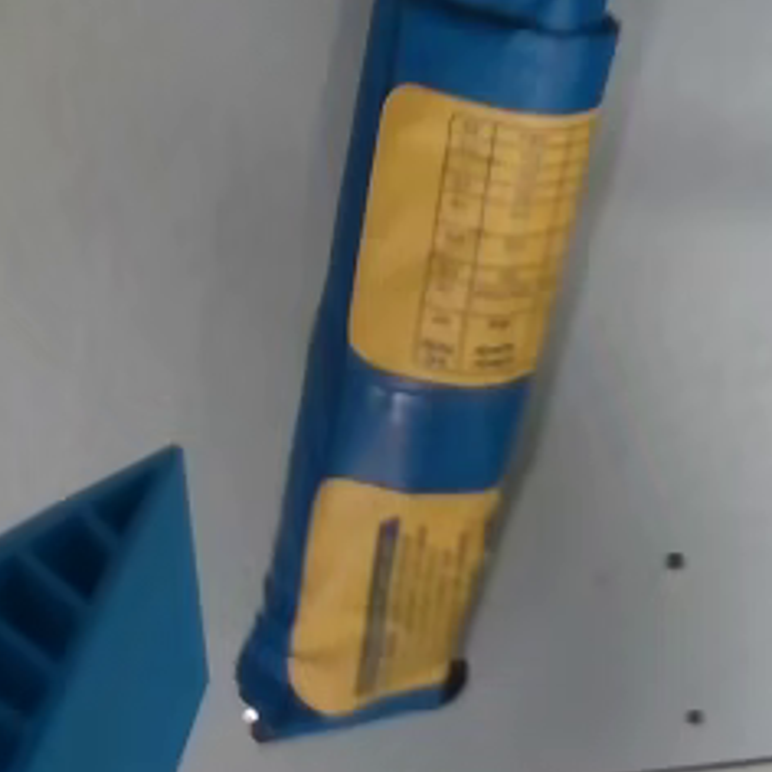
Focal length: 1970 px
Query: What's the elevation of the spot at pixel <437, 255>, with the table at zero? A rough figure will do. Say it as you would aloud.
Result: three centimetres
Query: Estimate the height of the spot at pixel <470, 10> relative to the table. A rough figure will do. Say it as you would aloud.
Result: three centimetres
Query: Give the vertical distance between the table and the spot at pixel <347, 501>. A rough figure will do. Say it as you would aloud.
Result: three centimetres
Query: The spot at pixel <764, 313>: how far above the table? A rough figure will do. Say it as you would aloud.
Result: zero centimetres
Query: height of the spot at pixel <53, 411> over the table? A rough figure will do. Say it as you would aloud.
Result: zero centimetres
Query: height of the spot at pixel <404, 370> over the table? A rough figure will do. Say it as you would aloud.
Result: three centimetres
